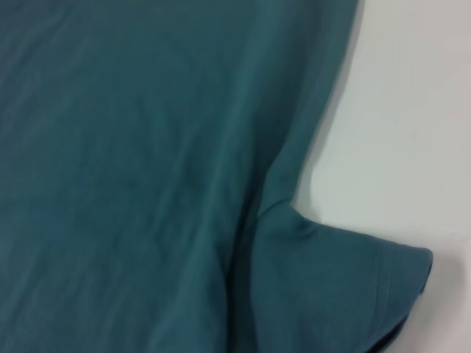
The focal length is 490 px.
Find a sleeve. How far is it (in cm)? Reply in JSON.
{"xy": [325, 295], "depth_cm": 21.5}
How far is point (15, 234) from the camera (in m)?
0.287
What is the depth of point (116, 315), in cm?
23.7
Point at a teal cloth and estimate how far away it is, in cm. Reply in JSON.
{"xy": [132, 127], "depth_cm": 31.0}
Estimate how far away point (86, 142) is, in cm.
31.4
